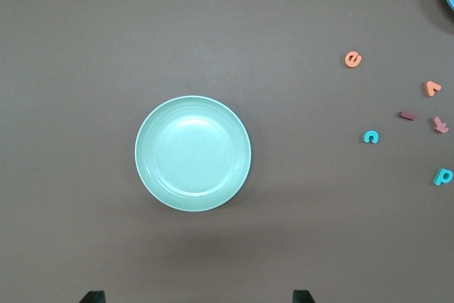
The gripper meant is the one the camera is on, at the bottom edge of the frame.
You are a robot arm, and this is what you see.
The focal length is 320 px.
1. Still short of the green plate at (193, 144) after the jaws advance 88 cm straight ahead?
A) Yes
B) No
B
2. Which side of the fingers is the green plate at (193, 144) on, and how far over?
A) 4 cm to the right
B) 4 cm to the left
B
